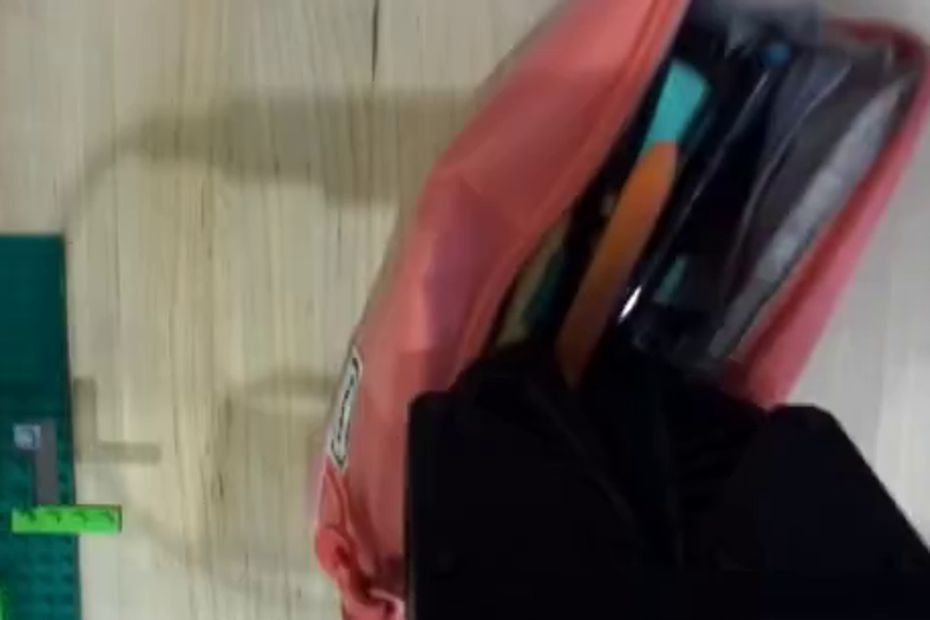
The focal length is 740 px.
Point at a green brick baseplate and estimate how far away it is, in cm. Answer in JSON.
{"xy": [84, 517], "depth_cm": 22.0}
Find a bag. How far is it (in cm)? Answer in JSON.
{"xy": [528, 179], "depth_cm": 20.6}
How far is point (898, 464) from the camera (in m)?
0.27
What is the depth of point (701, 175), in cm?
21.7
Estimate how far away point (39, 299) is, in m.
0.27
